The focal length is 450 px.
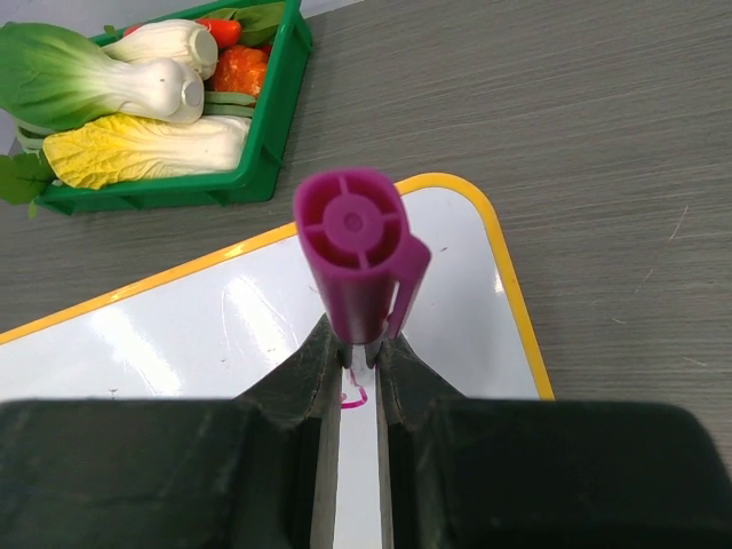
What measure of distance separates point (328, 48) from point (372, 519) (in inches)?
18.44

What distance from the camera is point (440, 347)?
0.186 metres

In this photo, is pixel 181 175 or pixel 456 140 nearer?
pixel 456 140

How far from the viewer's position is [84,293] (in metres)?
0.509

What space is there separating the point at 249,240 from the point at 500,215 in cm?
22.3

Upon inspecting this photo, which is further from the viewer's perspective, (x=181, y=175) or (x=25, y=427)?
(x=181, y=175)

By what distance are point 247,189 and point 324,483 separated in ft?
1.237

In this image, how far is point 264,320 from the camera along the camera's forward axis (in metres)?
0.201

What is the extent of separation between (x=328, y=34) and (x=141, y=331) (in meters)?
0.421

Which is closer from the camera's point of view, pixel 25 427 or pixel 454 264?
pixel 25 427

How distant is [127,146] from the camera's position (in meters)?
0.428

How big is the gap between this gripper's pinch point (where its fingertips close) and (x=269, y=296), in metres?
0.064

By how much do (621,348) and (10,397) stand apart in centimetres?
36.7

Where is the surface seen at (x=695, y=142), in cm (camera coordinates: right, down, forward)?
(23.4, -9.4, 31.5)

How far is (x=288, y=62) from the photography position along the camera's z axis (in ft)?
1.499

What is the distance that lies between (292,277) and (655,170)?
281 millimetres

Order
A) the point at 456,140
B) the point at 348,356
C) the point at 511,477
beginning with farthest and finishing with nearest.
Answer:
the point at 456,140
the point at 348,356
the point at 511,477

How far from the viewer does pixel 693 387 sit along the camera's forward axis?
265 millimetres

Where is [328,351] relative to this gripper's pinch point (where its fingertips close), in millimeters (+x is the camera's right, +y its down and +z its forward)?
(-7, 1, -41)

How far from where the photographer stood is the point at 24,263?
0.573 meters

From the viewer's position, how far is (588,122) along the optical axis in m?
0.351

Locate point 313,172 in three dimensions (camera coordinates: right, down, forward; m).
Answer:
(-0.053, -0.100, 0.440)

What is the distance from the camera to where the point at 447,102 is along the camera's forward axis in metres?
0.410

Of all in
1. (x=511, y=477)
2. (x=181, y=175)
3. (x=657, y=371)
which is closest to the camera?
(x=511, y=477)

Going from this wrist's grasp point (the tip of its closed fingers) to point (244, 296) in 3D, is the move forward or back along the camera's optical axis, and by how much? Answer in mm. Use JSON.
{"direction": "forward", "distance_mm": 51}

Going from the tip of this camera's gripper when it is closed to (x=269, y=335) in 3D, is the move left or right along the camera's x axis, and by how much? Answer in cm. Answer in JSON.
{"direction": "left", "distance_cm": 4.2}

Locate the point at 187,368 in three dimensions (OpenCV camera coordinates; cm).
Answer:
(-8.8, 4.6, 21.7)
